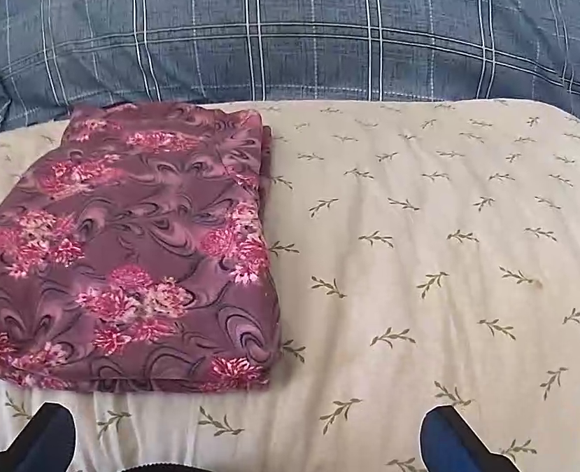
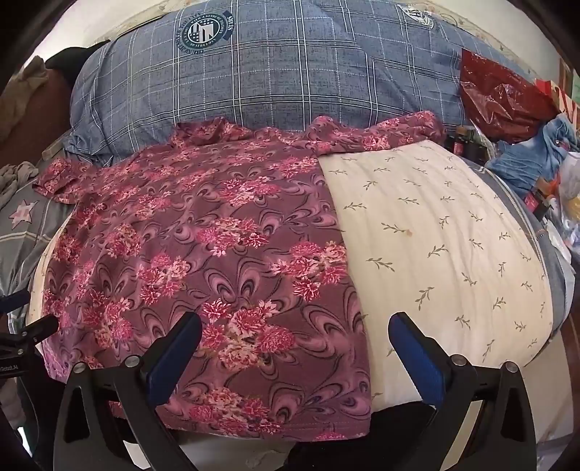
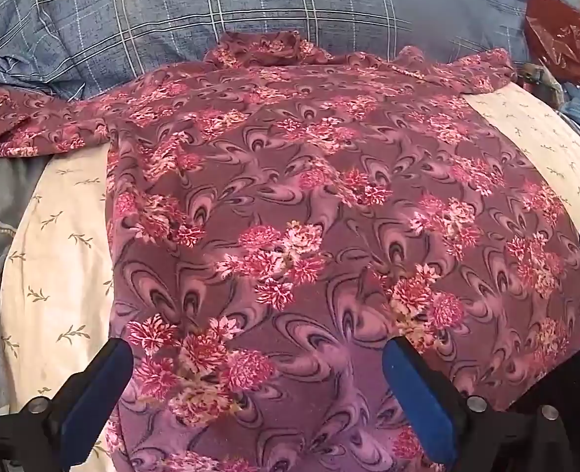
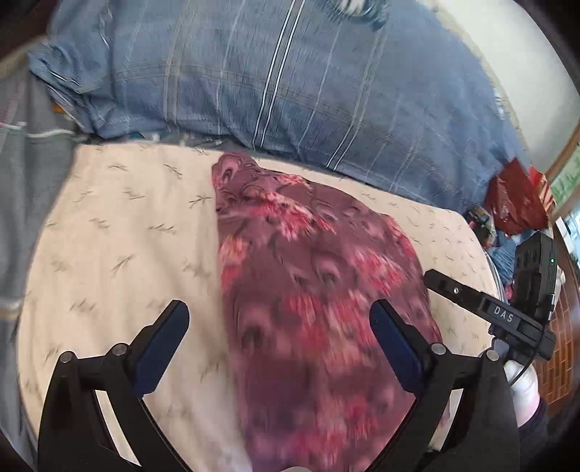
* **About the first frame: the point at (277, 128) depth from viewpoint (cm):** 42.2
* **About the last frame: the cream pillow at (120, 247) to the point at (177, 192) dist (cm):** 8.1
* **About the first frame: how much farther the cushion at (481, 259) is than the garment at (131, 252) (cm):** 4.9
